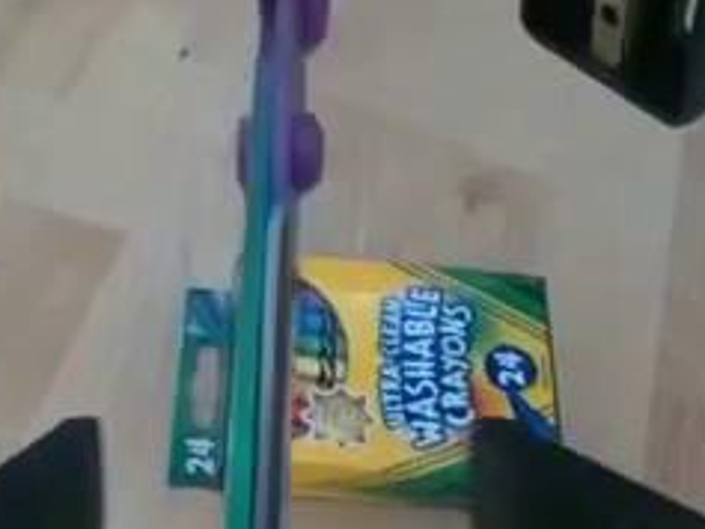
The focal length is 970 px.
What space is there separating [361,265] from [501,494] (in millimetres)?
213

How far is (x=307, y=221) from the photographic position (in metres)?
0.354

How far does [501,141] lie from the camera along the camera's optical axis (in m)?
0.390

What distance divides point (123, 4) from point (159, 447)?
20.3cm

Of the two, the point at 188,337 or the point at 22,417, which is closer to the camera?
the point at 22,417

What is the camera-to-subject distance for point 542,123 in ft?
1.306

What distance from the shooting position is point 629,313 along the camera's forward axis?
35.2cm

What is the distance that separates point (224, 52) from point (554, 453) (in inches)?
12.77

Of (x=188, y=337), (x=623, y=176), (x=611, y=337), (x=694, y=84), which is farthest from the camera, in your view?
(x=623, y=176)

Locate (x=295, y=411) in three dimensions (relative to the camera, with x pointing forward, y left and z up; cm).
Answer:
(28.2, 1.7, -4.3)

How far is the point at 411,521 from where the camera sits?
296 mm

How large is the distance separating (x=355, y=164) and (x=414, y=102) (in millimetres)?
42

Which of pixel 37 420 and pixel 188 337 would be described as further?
pixel 188 337

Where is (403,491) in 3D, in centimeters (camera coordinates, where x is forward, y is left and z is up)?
(28.3, -1.4, -6.6)

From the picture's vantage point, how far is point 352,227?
0.356 m

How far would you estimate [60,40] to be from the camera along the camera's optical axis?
387mm

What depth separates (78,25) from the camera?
1.290ft

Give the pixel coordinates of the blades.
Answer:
[266, 438]
